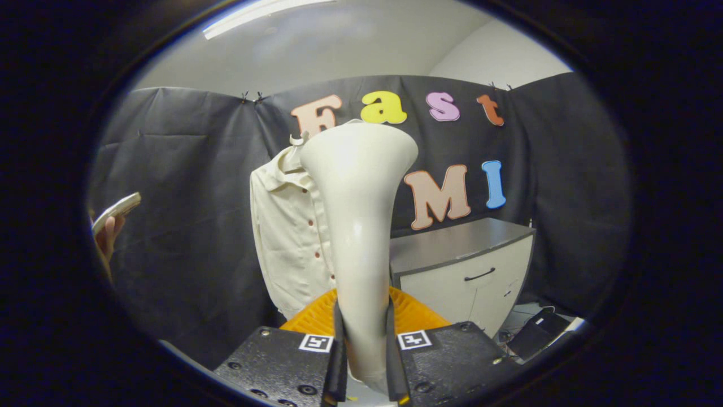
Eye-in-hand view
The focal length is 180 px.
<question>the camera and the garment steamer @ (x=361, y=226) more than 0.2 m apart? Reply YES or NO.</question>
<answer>NO</answer>
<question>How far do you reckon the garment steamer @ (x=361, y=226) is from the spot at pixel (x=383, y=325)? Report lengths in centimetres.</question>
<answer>7.4 cm</answer>
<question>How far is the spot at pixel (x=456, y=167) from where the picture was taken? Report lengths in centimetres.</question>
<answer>83.5 cm</answer>
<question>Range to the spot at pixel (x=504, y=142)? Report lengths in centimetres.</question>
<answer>81.4 cm</answer>
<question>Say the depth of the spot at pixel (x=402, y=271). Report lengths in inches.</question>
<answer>17.5 in</answer>
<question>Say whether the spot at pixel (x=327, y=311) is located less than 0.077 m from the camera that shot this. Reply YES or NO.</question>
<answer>NO</answer>
